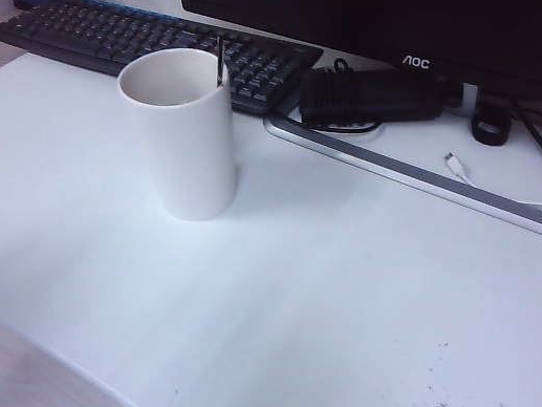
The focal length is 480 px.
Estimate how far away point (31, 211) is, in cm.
44.4
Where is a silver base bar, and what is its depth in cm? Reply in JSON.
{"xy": [479, 199], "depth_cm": 42.4}
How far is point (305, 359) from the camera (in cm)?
33.8
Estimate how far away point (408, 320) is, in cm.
35.5
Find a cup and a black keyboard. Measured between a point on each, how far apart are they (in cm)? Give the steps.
Cup: pixel (178, 110), depth ≈ 34.0 cm
Black keyboard: pixel (100, 36), depth ≈ 61.5 cm
Gap in the image plane ≈ 22.9 cm
Depth gap = 61.5 − 34.0 = 27.5 cm
Straight-line distance = √(gap in the image plane² + depth gap²) = √(22.9² + 27.5²) = 35.8 cm
